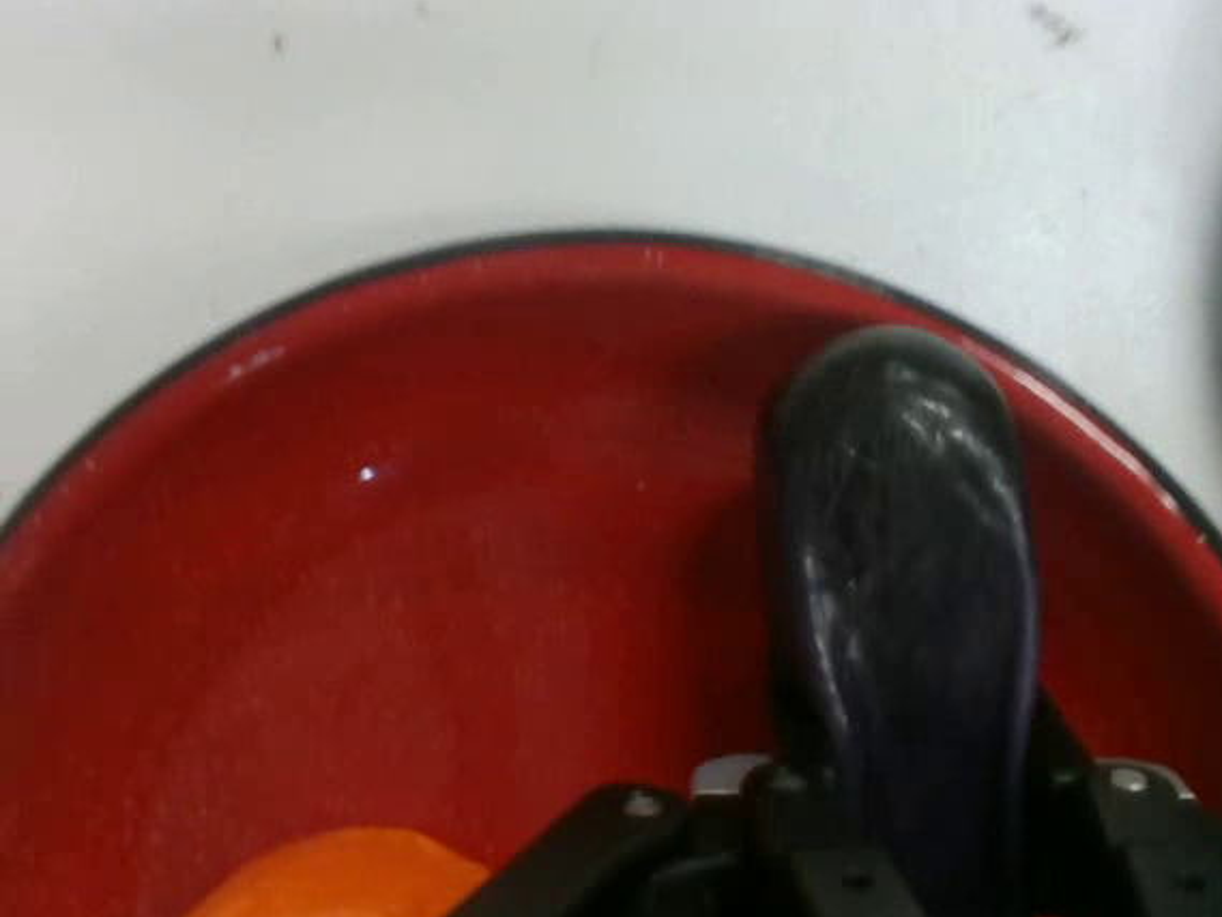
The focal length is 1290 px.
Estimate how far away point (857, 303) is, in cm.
22.5
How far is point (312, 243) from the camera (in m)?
0.26
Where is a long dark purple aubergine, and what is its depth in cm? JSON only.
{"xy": [898, 563], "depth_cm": 16.0}
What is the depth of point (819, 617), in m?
0.16
